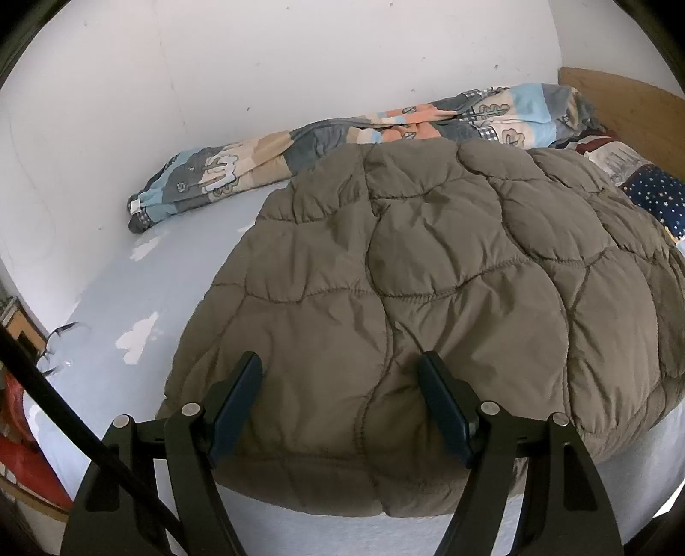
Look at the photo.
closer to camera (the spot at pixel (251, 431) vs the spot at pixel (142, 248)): the spot at pixel (251, 431)
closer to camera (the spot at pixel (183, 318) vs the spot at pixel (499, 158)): the spot at pixel (499, 158)
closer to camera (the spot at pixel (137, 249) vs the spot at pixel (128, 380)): the spot at pixel (128, 380)
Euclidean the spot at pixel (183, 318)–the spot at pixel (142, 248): 19 inches
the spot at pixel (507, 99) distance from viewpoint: 22 inches
